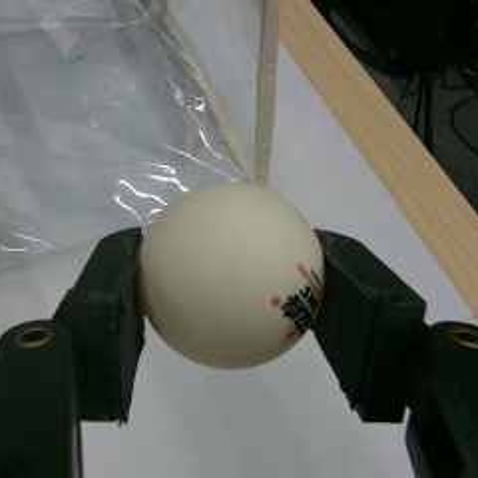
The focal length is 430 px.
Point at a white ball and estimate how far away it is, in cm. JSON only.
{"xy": [230, 275], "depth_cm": 7.7}
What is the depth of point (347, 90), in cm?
43.6
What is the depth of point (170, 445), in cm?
23.9
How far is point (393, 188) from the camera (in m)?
0.389
